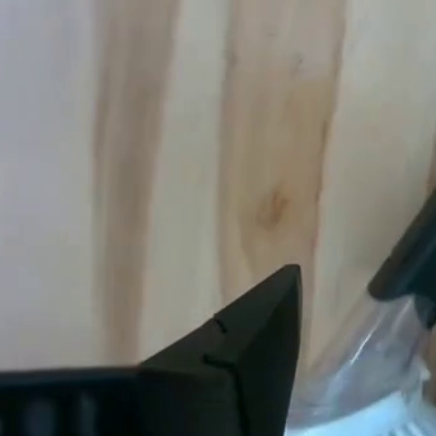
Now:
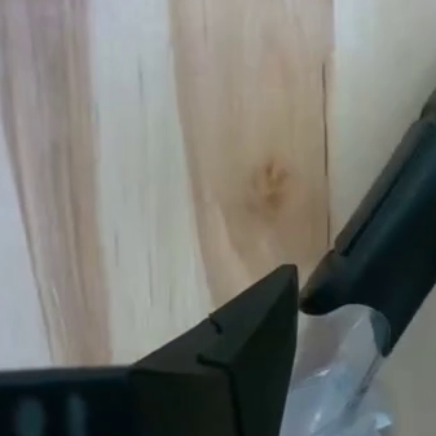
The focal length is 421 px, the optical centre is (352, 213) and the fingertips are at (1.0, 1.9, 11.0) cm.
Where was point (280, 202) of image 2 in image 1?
[279, 219]
